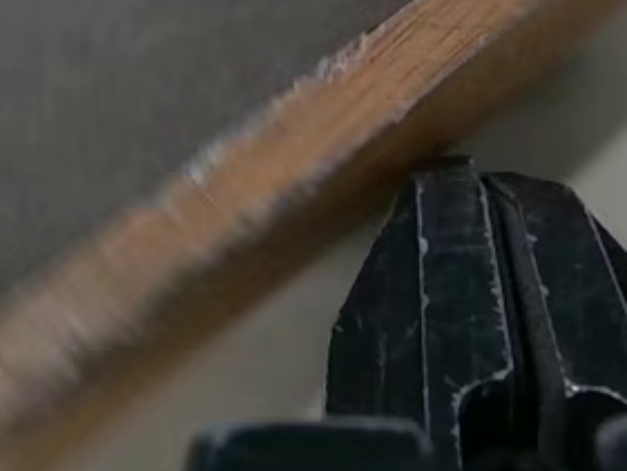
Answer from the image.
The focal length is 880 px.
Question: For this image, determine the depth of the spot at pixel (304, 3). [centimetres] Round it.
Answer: 10 centimetres

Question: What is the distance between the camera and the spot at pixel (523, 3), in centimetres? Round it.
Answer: 10 centimetres

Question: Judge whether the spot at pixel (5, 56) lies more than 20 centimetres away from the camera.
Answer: no

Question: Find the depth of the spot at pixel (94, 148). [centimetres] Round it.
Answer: 10 centimetres

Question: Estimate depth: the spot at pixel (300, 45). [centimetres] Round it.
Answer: 10 centimetres

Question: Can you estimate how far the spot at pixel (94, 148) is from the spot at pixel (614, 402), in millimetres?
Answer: 63 millimetres

